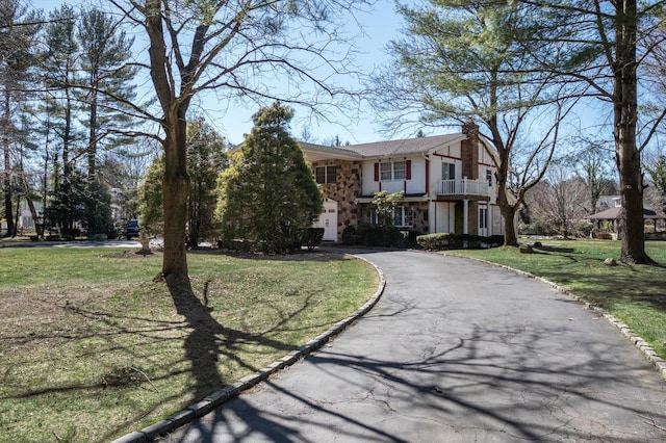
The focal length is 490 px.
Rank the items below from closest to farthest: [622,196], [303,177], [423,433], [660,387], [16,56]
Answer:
[423,433] → [660,387] → [16,56] → [622,196] → [303,177]

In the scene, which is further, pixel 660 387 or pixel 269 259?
pixel 269 259

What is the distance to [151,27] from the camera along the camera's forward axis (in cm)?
867

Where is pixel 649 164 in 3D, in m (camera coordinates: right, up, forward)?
(28.50, 5.10, 43.94)

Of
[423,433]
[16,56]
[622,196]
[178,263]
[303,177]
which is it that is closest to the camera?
[423,433]

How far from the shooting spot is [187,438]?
144 inches

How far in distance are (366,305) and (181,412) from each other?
5.17 m

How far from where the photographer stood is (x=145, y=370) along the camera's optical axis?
16.5 ft

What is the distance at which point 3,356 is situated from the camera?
5.36 meters

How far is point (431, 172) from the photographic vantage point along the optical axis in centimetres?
2627

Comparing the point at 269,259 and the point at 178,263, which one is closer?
the point at 178,263

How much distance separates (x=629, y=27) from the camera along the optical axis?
9469 millimetres

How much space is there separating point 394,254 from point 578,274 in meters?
8.24

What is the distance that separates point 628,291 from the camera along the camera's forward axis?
10164 mm

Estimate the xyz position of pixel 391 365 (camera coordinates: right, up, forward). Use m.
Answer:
(0.66, -1.61, 5.47)

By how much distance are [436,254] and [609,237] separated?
90.0 feet

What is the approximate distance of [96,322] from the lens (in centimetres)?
698

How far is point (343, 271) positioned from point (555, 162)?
491 inches

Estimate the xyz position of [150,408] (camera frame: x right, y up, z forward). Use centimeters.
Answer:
(-153, -157, 409)

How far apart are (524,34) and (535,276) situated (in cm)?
638

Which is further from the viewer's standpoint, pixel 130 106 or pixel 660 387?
pixel 130 106

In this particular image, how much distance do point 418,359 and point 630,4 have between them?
1040 centimetres

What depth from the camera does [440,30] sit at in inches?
478
